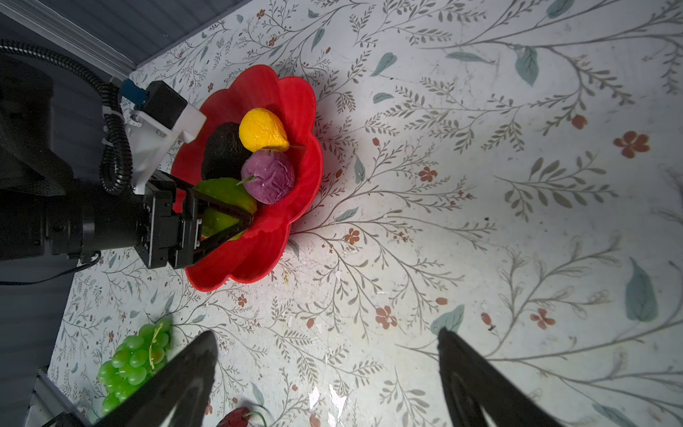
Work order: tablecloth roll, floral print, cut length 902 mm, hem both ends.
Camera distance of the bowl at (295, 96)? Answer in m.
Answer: 0.271
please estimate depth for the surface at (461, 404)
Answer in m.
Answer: 0.082
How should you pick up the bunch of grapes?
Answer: Gently, supporting the whole bunch.
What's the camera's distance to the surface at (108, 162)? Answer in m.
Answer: 0.191
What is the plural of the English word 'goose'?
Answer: The plural of 'goose' is 'geese'.
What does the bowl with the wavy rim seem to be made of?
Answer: It seems to be made of plastic.
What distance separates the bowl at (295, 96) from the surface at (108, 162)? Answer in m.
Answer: 0.180
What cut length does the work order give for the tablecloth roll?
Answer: 902 mm
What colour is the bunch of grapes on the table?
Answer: The grapes are green.
